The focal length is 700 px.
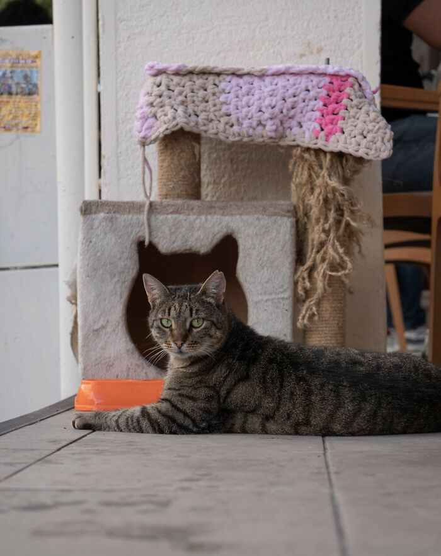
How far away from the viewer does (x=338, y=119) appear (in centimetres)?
244

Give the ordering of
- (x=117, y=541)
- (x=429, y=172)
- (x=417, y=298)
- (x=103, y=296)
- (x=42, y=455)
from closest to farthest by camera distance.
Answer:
(x=117, y=541)
(x=42, y=455)
(x=103, y=296)
(x=429, y=172)
(x=417, y=298)

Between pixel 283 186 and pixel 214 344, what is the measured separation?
106 cm

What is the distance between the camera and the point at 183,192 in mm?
2566

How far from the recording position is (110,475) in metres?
1.27

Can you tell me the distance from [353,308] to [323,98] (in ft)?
2.92

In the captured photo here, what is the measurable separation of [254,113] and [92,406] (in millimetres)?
1147

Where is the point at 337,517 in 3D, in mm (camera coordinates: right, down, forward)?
(165, 340, 989)

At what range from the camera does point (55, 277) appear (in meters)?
3.49

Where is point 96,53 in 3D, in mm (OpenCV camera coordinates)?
(-524, -947, 2941)

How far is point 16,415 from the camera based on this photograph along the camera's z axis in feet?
11.7

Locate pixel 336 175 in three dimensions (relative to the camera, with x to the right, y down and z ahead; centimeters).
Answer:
(41, -36, 249)

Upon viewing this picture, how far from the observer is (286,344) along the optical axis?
2064mm

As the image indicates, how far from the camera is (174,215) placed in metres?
2.47

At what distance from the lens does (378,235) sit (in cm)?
285

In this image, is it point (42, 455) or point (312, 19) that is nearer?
point (42, 455)

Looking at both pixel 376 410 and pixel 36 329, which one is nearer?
pixel 376 410

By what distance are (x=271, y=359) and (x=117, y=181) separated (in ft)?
4.18

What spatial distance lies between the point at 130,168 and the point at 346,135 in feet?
3.09

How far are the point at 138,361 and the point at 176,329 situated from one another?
481mm

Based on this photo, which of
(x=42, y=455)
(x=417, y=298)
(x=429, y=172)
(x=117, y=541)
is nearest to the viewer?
(x=117, y=541)

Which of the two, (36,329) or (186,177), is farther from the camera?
(36,329)

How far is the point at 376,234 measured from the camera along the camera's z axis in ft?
9.36
